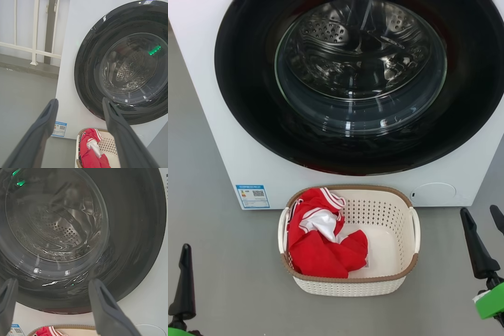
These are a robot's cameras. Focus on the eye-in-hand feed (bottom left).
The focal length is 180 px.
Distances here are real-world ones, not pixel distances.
Question: What's the straight distance from the spot at (121, 253) over to the spot at (7, 191)? Roughly is fine. Reply in plain English.
Answer: Somewhere around 0.28 meters.

Question: Quick sanity check: the spot at (37, 194) more than 0.19 meters out from the camera? Yes or no?
Answer: yes

Question: So how far is the spot at (84, 307) from the spot at (157, 197)? Roughly is fine. Reply in plain English.
Answer: Close to 0.28 meters.

Question: How far into the scene is the spot at (7, 191), counting from the camera? Roughly is fine. Reply in plain English.
Answer: Estimated at 0.38 meters.

Question: Is the spot at (157, 197) in front of the spot at (108, 208), as seen from the camera? Yes or no?
Answer: yes

Question: Please verify whether the lens is less than 0.7 meters from the spot at (84, 307). Yes or no?
Answer: yes

Question: how far away is the spot at (97, 217) from the spot at (37, 194)
Roughly is fine. Reply in plain English.
Answer: It comes to 0.14 meters.

